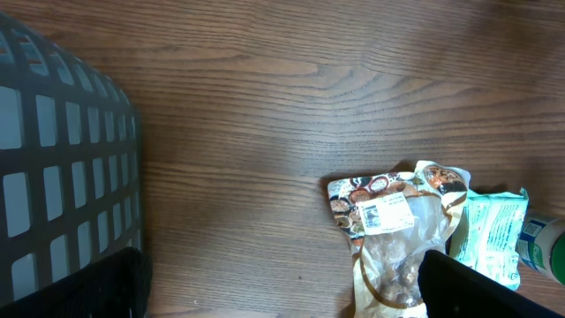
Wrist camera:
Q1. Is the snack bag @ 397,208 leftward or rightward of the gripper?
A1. Right

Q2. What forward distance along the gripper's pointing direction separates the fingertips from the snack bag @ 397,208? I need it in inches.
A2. 6.5 in

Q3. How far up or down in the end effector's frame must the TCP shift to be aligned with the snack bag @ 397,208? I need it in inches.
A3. Down: 3.9 in

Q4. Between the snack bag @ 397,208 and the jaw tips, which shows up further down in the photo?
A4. The jaw tips

